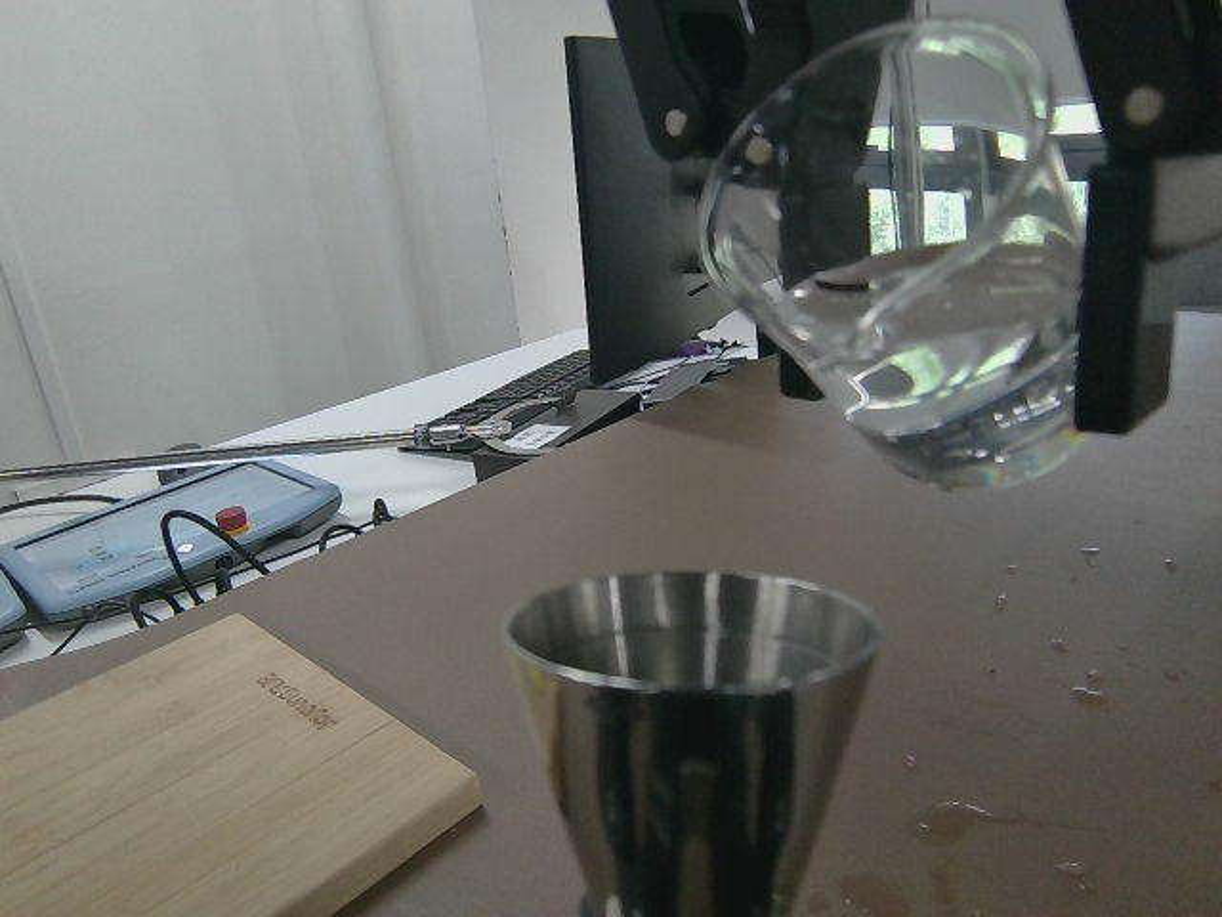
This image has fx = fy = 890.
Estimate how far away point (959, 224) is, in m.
0.124
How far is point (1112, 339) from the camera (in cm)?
13.1
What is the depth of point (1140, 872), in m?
0.321
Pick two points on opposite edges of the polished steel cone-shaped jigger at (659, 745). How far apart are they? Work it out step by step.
True size ≈ 5.3 cm
Edge pixels: (541, 745), (842, 745)
Size in pixels = 842 - 541 = 301 px
